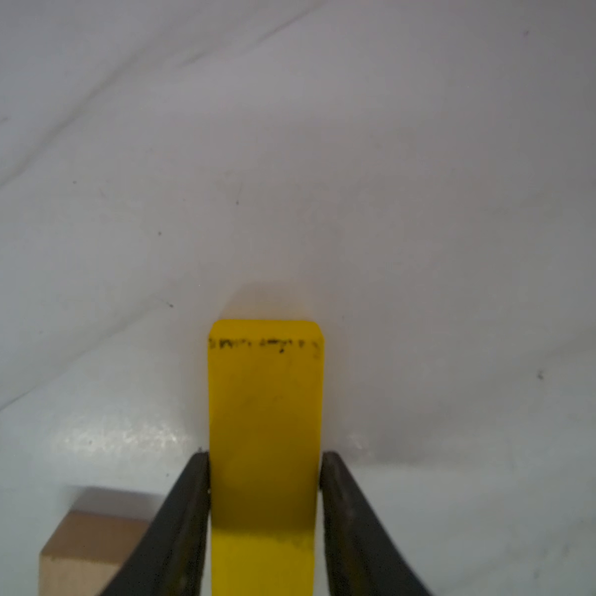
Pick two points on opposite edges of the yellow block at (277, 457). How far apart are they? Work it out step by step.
Actual size ≈ 2.8 cm
Edge pixels: (210, 457), (319, 457)
Size in the image = 319 - 210 = 109 px
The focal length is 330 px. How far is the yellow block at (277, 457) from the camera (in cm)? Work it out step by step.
Distance = focal length × actual size / size in the image = 330 × 2.8 / 109 = 8.5 cm
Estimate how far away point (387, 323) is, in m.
0.097
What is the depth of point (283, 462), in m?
0.086
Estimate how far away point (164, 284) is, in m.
0.094
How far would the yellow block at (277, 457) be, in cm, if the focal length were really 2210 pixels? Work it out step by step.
Distance = focal length × actual size / size in the image = 2210 × 2.8 / 109 = 56.8 cm
